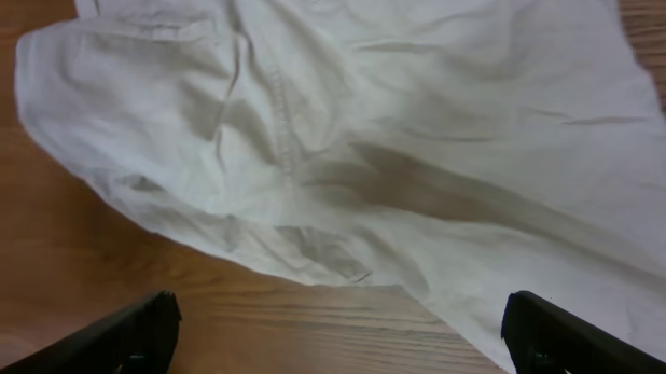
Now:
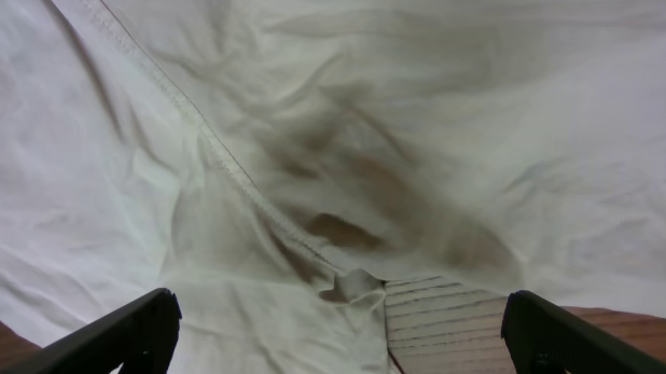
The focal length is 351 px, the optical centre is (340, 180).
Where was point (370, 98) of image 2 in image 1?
[424, 234]
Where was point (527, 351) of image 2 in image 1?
on the gripper
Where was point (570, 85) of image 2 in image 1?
[537, 261]
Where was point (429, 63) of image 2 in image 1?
[462, 227]
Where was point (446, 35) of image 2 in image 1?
[475, 216]
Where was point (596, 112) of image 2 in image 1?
[548, 279]
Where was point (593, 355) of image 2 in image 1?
on the gripper
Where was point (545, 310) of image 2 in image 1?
on the gripper
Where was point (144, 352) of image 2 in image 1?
on the gripper
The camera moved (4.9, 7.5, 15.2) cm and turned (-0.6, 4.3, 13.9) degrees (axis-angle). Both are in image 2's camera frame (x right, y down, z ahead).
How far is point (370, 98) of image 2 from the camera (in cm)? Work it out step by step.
In image 1: (424, 234)
Lens distortion: small
With the camera's turn undone = (424, 234) rotated by (0.6, -4.3, -13.9) degrees = (407, 211)
Shift in y = 211 - 98 = 113 px
Pixels from centre = 211 - 180 = 31 px
Depth = (focal length · move down - pixels from centre · move ahead) / shift = (351 · 7.5 - 31 · 15.2) / 113 = (2632.5 - 471.2) / 113 = 2161.3 / 113 = 19.1 cm
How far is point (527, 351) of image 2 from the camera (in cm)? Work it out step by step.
In image 1: it moves with the camera, so can't triangulate
Depth ≈ 8.7 cm
